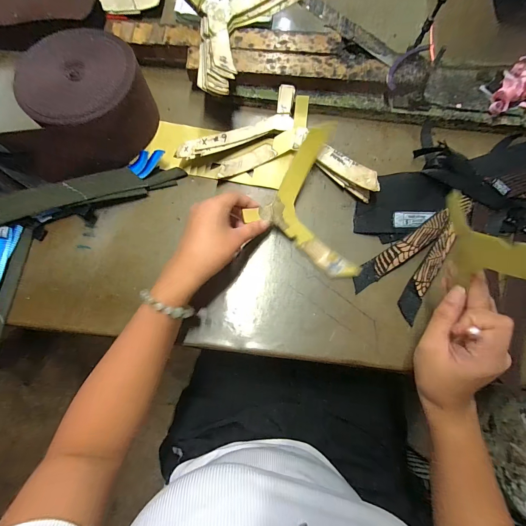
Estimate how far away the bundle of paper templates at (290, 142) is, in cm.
40.1
